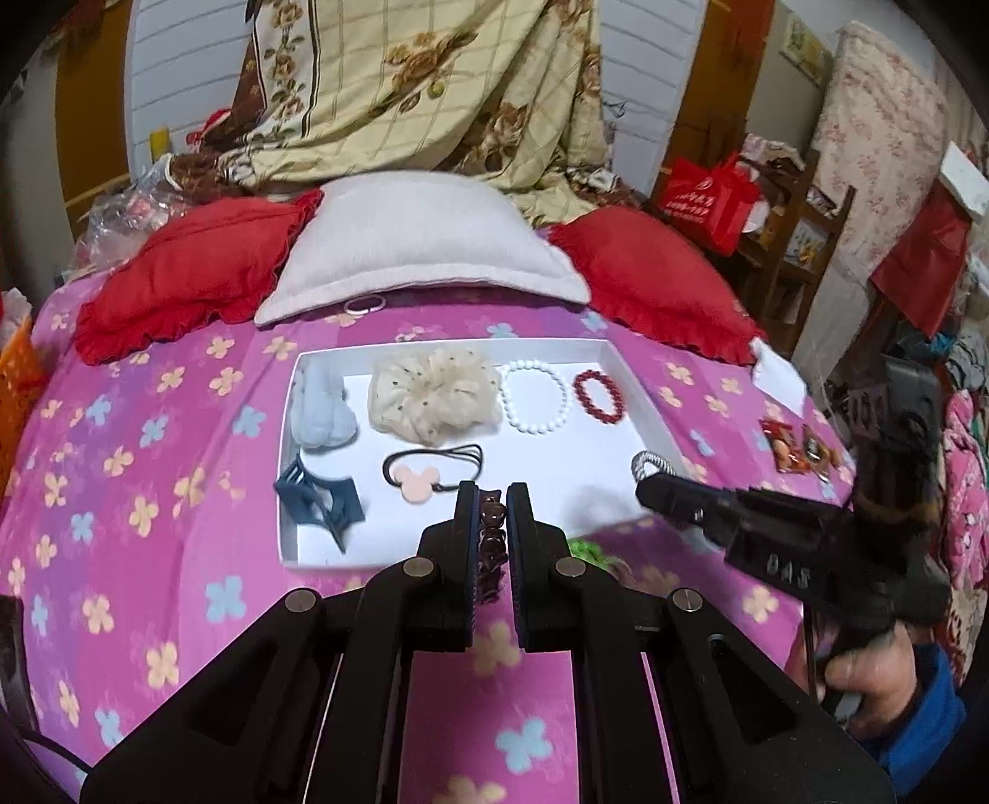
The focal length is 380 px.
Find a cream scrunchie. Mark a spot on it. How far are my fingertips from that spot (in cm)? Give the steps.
Where the fingertips would meet: at (488, 504), depth ≈ 13.1 cm
Cream scrunchie: at (432, 396), depth ≈ 30.9 cm
Ahead = object depth - fingertip depth = 30.9 - 13.1 = 17.8 cm
Right of the fingertips ≈ -4.6 cm
Down from the fingertips ≈ -4.2 cm
Straight-line distance = sqrt(ahead^2 + right^2 + down^2) = sqrt(17.8^2 + (-4.6)^2 + (-4.2)^2) = 18.9 cm
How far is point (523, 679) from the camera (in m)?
0.21
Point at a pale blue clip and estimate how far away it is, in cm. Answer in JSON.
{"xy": [321, 411], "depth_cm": 27.4}
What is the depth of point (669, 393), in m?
0.42
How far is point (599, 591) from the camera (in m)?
0.07
